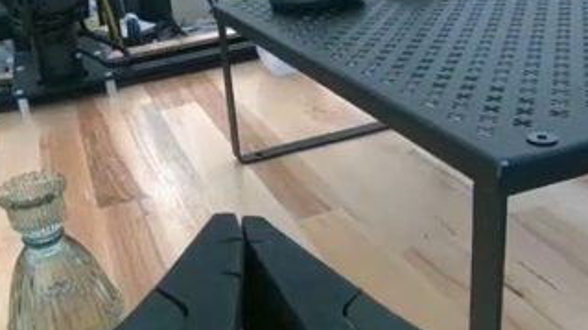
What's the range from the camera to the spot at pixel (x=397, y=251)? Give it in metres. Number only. 0.392
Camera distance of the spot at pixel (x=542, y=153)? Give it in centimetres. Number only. 21.5
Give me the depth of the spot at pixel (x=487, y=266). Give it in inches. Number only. 9.0
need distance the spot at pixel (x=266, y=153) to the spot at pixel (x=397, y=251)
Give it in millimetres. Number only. 168
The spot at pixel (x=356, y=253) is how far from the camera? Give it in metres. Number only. 0.393
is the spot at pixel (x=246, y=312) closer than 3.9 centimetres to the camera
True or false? False
